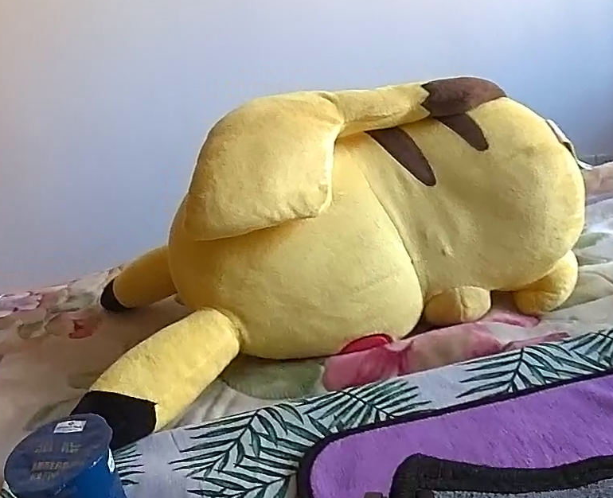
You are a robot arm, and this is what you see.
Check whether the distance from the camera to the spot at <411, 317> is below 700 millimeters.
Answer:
Yes.
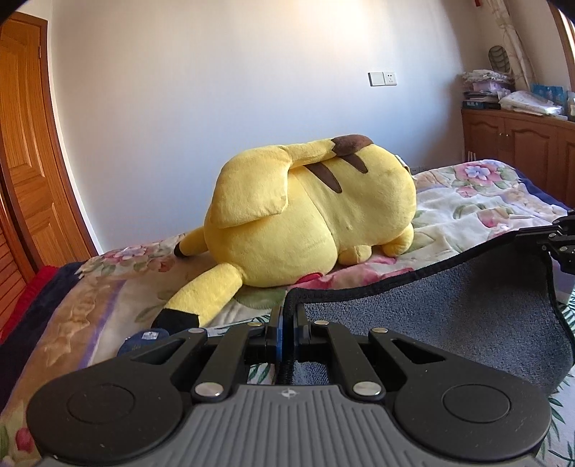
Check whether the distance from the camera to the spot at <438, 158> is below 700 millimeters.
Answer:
No.
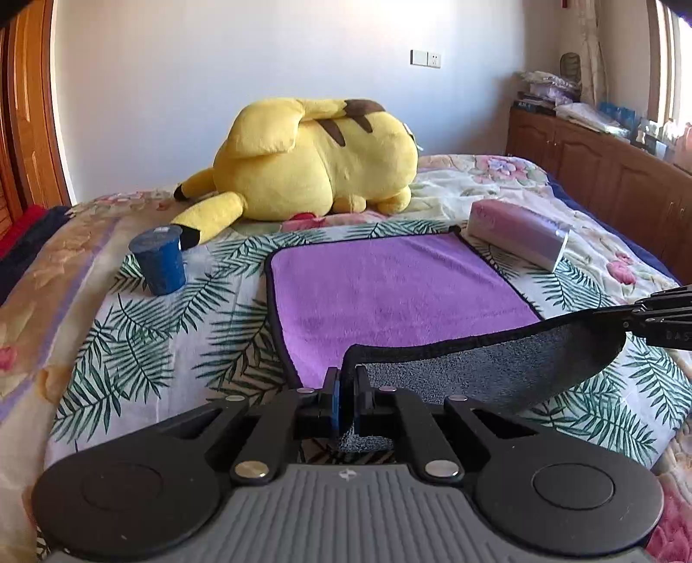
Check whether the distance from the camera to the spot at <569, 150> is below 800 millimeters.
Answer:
No.
